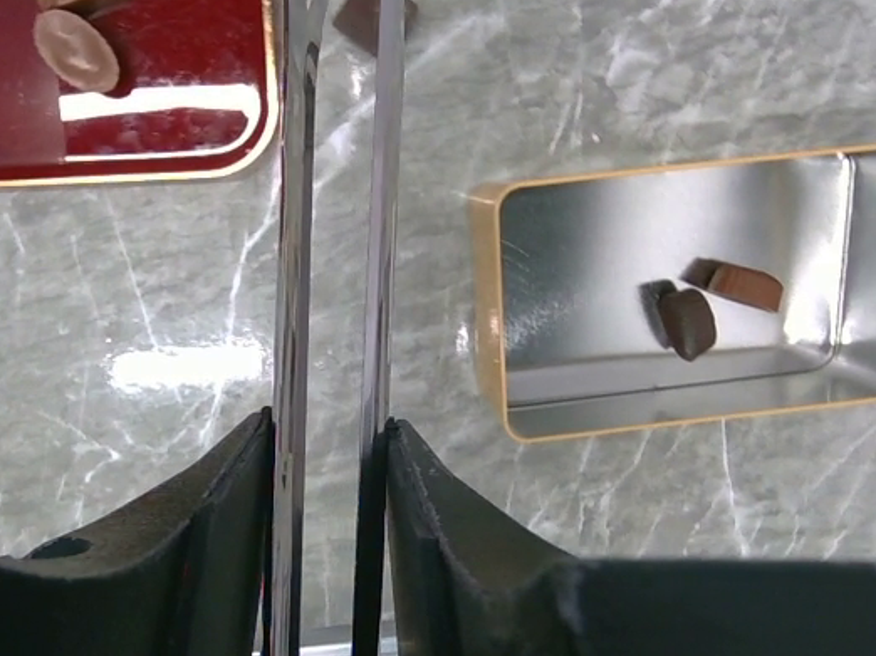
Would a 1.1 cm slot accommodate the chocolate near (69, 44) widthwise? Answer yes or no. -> No
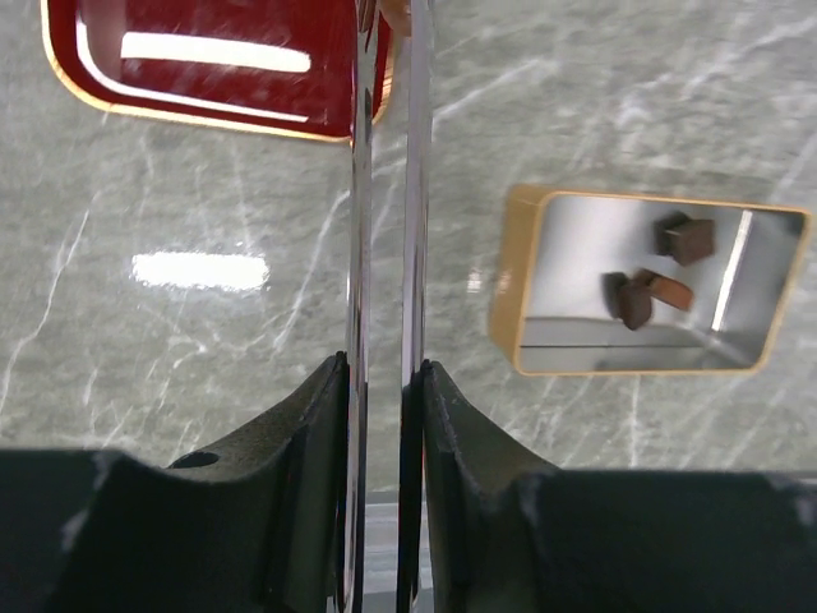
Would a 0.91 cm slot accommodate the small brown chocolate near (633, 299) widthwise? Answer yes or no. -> No
